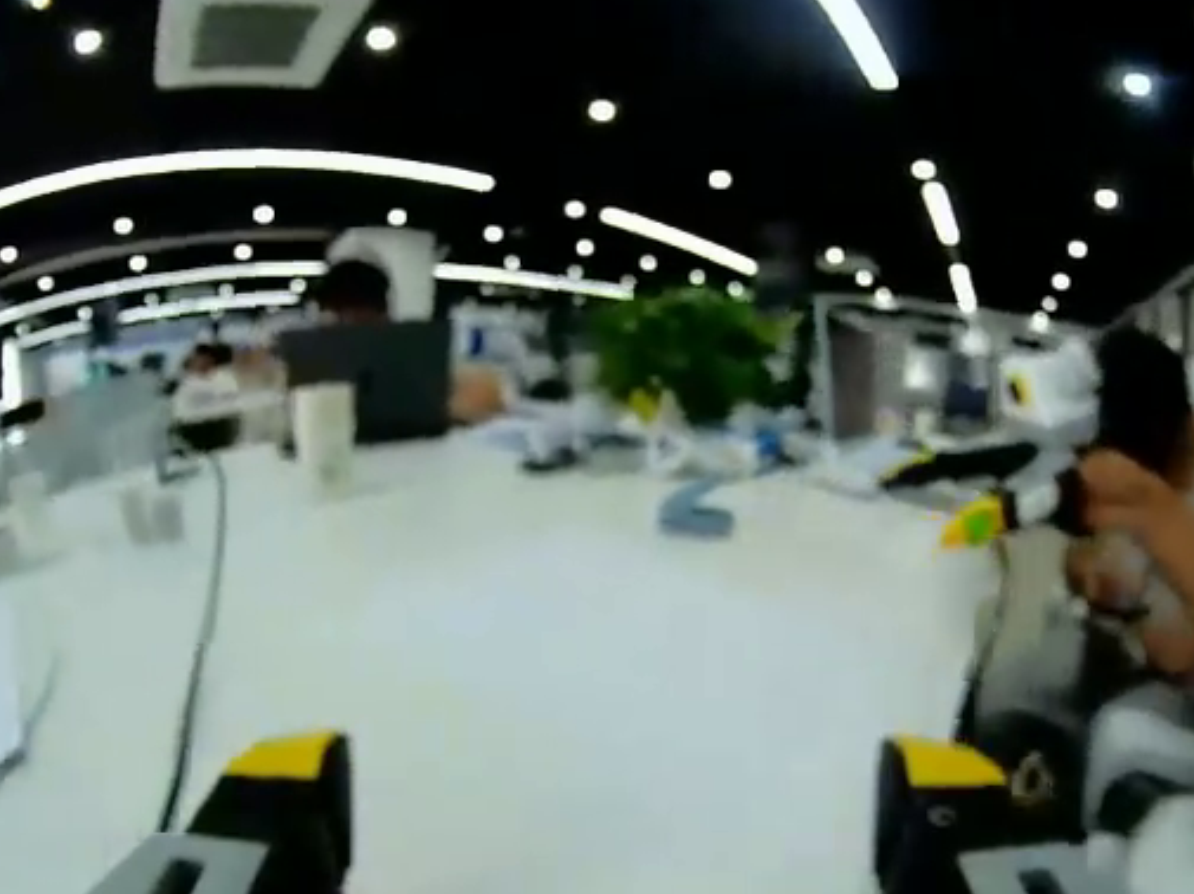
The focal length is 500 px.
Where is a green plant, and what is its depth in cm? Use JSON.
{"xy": [693, 344], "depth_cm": 68.3}
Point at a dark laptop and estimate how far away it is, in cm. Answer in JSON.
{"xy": [393, 363], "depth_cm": 79.7}
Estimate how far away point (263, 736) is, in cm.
17.1
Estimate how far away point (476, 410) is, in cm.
120.7
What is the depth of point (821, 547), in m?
0.441
